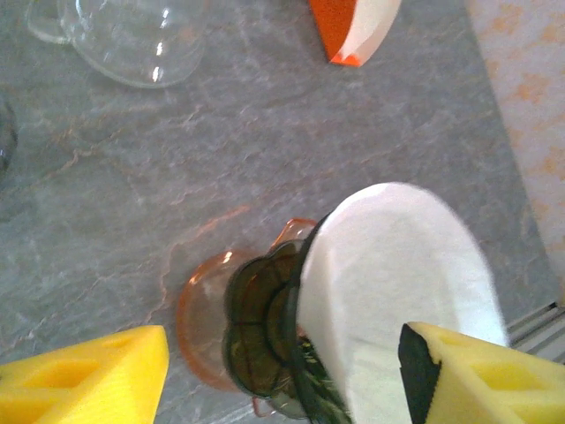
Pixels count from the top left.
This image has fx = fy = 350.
distance camera to the surface at (455,37):
23.2 inches
the surface at (161,77) distance to camera:
11.5 inches
closest to lens, the surface at (184,31) or the surface at (552,198):
the surface at (184,31)
the surface at (498,116) distance to camera:
23.7 inches
the surface at (106,295) vs the surface at (153,74) nearer camera:
the surface at (106,295)
